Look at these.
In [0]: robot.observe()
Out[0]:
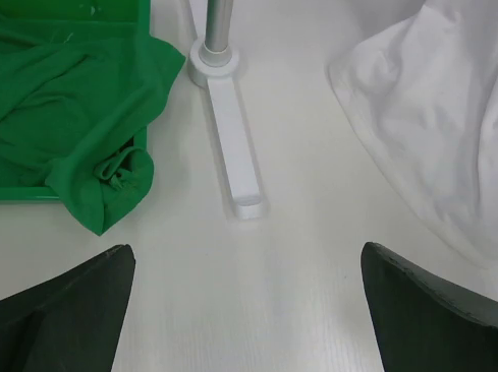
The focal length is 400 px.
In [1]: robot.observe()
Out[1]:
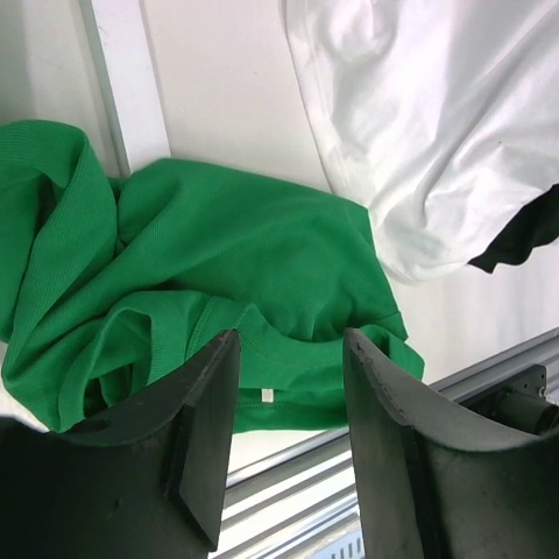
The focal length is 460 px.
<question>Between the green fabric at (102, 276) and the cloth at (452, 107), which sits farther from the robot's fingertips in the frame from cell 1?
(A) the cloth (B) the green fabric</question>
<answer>(A)</answer>
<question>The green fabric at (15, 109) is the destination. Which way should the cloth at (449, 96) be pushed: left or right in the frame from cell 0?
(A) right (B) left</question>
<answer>(B)</answer>
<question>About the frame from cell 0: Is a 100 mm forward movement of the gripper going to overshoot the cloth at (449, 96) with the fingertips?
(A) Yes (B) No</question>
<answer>(B)</answer>
